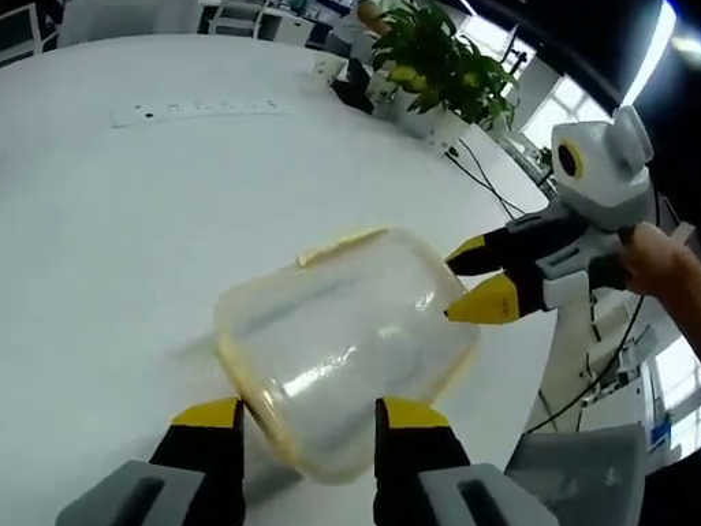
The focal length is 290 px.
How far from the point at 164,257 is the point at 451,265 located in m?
0.23

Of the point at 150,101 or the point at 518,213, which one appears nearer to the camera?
the point at 150,101

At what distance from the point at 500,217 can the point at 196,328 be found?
2.143 ft

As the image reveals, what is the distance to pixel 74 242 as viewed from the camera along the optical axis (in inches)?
5.86

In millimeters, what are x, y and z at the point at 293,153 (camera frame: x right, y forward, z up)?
(-71, 351, 142)

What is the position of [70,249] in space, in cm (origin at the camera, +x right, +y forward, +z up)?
(-21.3, 14.4, 1.2)

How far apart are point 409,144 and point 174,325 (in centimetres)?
57.6

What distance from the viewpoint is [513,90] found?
13.559ft

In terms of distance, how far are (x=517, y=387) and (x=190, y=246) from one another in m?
0.40

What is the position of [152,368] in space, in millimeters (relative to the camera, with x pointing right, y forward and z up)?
(-121, 141, -66)

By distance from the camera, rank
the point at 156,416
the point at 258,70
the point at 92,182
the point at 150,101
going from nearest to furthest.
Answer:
1. the point at 156,416
2. the point at 92,182
3. the point at 150,101
4. the point at 258,70

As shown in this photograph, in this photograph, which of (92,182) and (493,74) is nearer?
(92,182)

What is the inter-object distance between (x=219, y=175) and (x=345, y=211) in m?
0.14

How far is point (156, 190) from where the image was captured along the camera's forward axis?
0.713 feet

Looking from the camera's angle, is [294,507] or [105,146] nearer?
[294,507]

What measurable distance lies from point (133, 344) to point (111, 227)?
0.344 feet

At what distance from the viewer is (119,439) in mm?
103

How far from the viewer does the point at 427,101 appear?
0.55 m

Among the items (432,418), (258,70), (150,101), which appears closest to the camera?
(432,418)

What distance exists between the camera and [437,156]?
25.12 inches

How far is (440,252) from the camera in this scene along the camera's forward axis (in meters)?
0.37

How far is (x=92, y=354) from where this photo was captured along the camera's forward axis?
0.12 metres

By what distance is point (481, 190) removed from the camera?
654 mm
